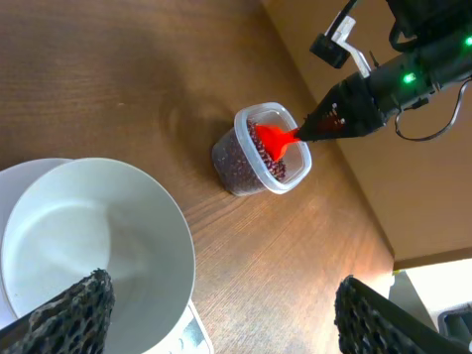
Q: depth from camera for the orange-red scoop
a) 69.0 cm
b) 45.4 cm
A: b)
Q: lateral offset of the bowl at (96, 217) from the gripper fingers?
a) right: 9.7 cm
b) left: 9.7 cm
A: b)
Q: How far in front of the tool tip does the bowl at (96, 217) sit along the gripper's axis, ignoring sideways offset?
a) 5.2 cm
b) 8.1 cm
c) 12.6 cm
A: c)
